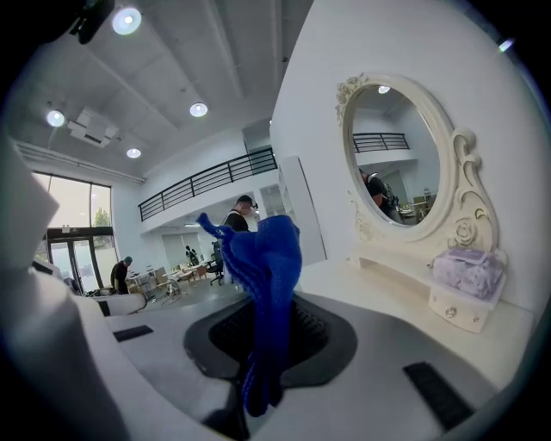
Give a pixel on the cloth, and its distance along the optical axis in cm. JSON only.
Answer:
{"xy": [263, 288], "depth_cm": 8.3}

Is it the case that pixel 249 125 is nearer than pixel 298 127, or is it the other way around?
pixel 298 127

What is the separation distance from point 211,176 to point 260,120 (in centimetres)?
260.3

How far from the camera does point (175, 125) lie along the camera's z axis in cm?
306.0

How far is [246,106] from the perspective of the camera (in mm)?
3349

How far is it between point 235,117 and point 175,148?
251.0 cm

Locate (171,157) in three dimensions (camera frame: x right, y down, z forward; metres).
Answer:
(-4.001, -2.597, 3.907)

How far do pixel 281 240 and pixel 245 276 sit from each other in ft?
0.119

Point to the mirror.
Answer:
[391, 155]

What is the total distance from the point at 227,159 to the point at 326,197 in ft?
12.970

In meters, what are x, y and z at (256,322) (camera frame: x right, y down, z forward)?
(-0.013, 0.066, 0.075)

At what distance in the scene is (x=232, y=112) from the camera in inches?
134.28

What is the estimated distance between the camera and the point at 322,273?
67.1 cm

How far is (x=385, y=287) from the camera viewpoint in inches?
14.01

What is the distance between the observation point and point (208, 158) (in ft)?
12.717

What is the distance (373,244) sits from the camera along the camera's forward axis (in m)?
0.572

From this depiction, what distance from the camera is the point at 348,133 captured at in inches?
20.81

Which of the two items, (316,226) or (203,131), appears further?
(203,131)

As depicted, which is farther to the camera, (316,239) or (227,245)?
(316,239)
